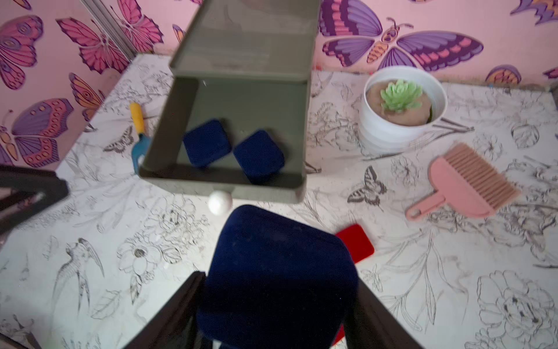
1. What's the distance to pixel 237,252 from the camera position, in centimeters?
8.3 cm
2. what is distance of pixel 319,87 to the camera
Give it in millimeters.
514 mm
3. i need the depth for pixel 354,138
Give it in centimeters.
44.2 cm
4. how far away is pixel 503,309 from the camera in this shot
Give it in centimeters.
29.9 cm
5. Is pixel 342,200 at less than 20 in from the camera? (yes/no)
Yes
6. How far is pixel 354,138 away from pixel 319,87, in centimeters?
16.6 cm
